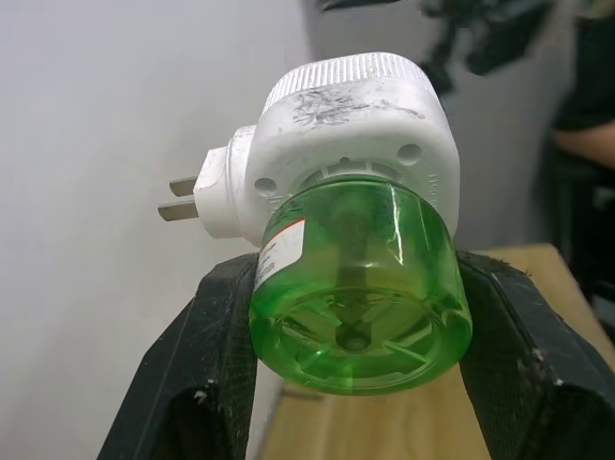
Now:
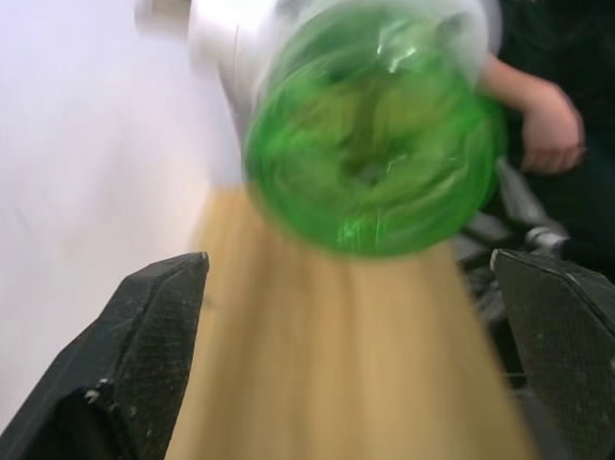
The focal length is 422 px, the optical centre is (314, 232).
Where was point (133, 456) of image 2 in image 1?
on the gripper
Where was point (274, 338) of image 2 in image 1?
[394, 449]
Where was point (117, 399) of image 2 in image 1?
on the gripper
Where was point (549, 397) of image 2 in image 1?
on the gripper
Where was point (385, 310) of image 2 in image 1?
hidden
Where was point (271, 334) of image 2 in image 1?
[390, 443]
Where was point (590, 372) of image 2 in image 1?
on the gripper
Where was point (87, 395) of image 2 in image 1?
on the gripper
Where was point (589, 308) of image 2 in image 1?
on the gripper
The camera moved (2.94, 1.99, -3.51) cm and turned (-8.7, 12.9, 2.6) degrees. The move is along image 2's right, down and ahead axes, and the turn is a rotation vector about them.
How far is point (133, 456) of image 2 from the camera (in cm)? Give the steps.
Same point in image 1: it moves with the camera, so can't triangulate
Depth by eye ≈ 6.2 cm
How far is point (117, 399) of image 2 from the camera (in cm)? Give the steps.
Same point in image 1: it moves with the camera, so can't triangulate
Depth by eye ≈ 5.8 cm
